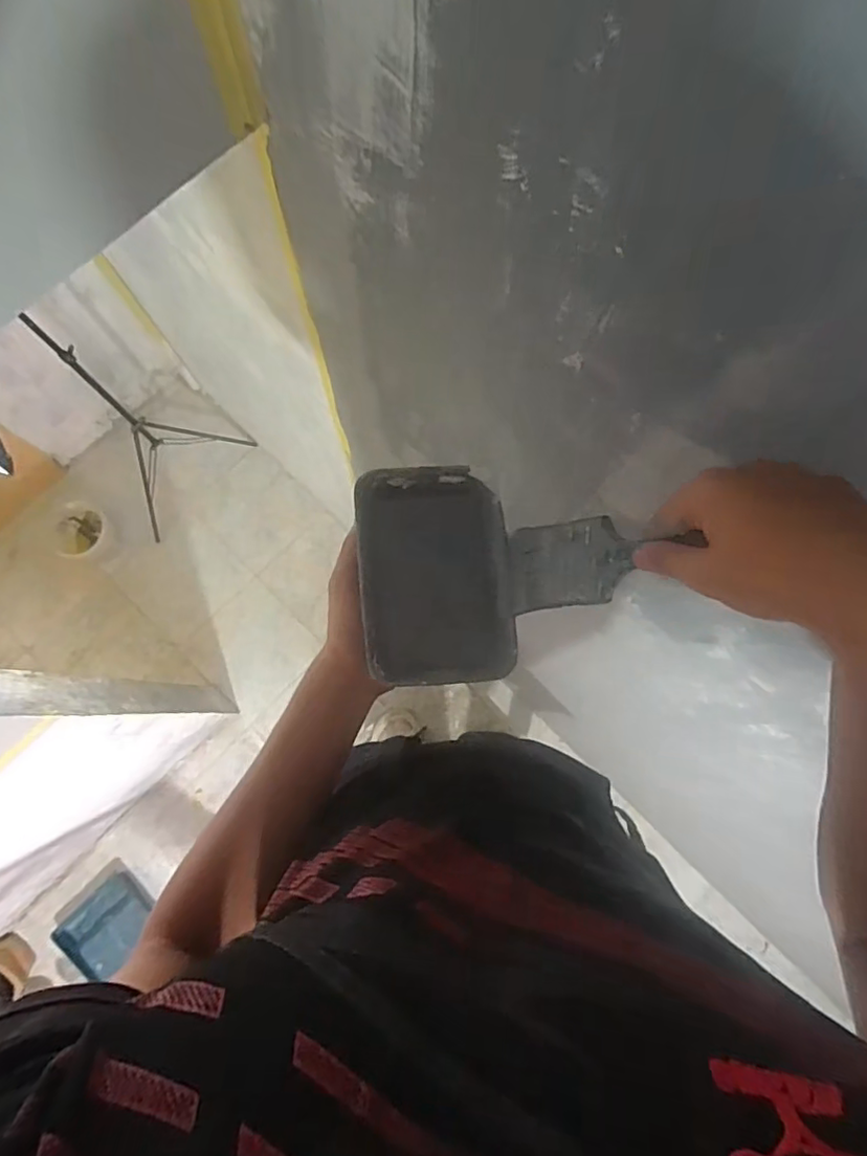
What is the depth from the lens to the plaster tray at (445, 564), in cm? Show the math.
Edge pixels: (435, 467), (435, 685)
True size across the view ≈ 18.0 cm
Size in pixels = 685 − 467 = 218 px
Focal length ≈ 610 px
Distance from the camera = focal length × true size / size in pixels = 610 × 18.0 / 218 = 50.4 cm
